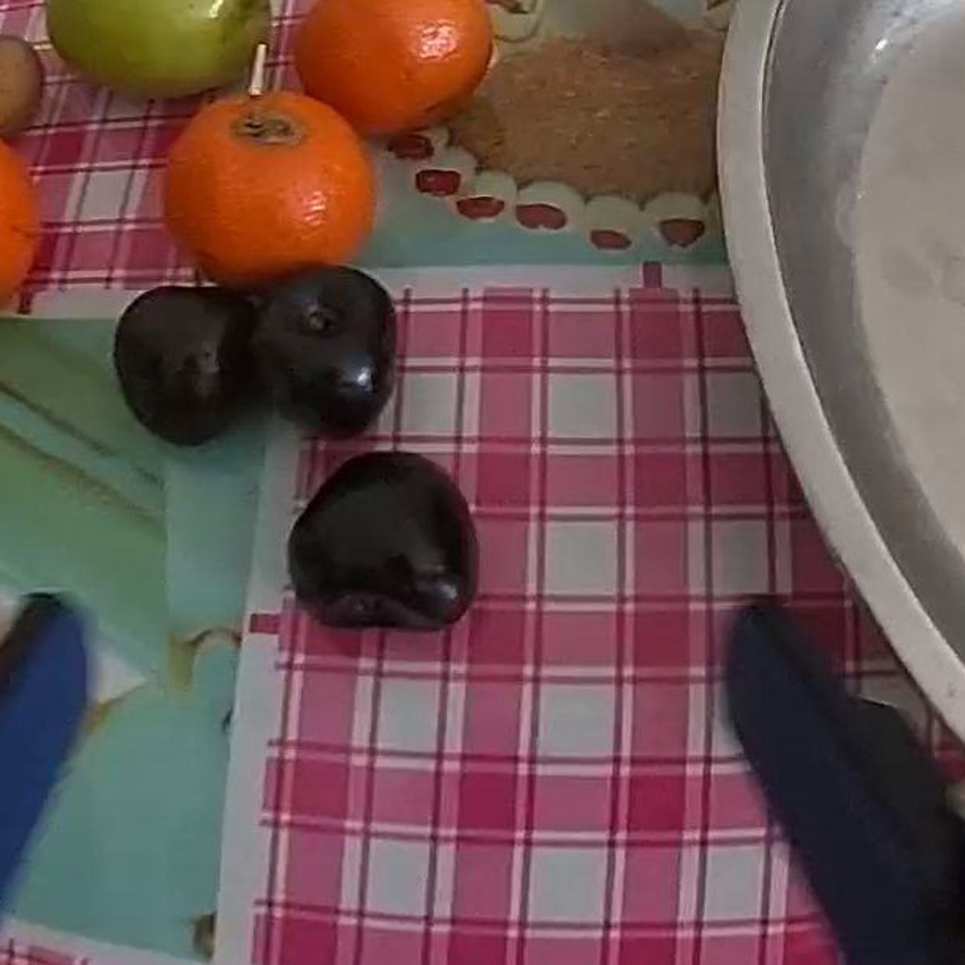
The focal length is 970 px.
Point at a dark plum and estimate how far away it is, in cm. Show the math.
Pixel: (381, 542)
Edges: (289, 541), (477, 541)
Span in pixels = 477 - 289 = 188 px
Physical span ≈ 2.7 cm
Distance from the camera = focal length × physical span / span in pixels = 970 × 2.7 / 188 = 13.9 cm
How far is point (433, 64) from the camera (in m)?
0.164
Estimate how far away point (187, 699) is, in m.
0.150
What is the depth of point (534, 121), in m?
0.187
